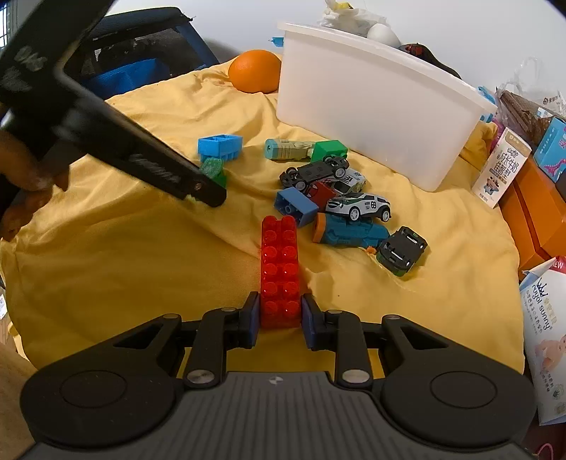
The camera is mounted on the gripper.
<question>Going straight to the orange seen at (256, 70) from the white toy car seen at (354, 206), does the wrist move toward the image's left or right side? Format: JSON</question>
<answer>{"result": "left"}</answer>
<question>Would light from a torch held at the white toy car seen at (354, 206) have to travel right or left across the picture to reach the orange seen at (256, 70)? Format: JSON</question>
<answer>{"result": "left"}</answer>
